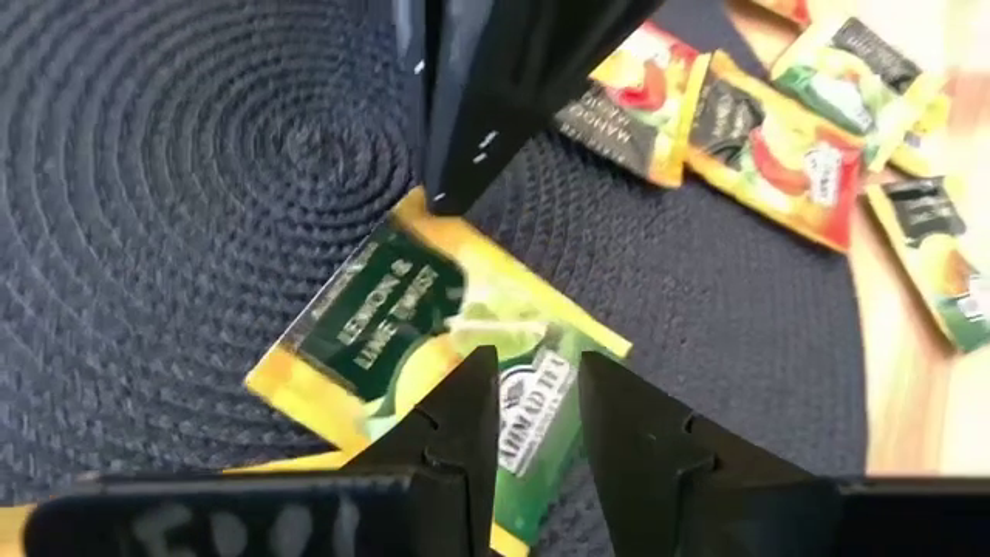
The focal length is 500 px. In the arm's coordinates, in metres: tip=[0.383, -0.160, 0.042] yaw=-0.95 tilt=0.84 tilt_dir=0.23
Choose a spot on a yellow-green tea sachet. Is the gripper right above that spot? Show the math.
Yellow-green tea sachet: at (418, 325)
Where the gripper would land: (493, 395)
Gap right in the picture ≈ -0.023 m
Gap up in the picture ≈ 0.016 m
Picture right, in the arm's axes = (cos(yaw), sin(yaw)) = (cos(-0.95), sin(-0.95)) = (0.582, -0.813)
Picture up, in the arm's axes = (-sin(yaw), cos(yaw)) = (0.813, 0.582)
Move = gap right * picture right + gap up * picture up = -0.023 * (0.582, -0.813) + 0.016 * (0.813, 0.582) = (0.000, 0.028) m
Goal = tip + move = (0.383, -0.160) + (0.000, 0.028) = (0.383, -0.132) m
Distance to move = sqrt(0.000^2 + 0.028^2) = 0.028 m
Lined up (within 0.02 m)? 0.028 >= 0.02, so no
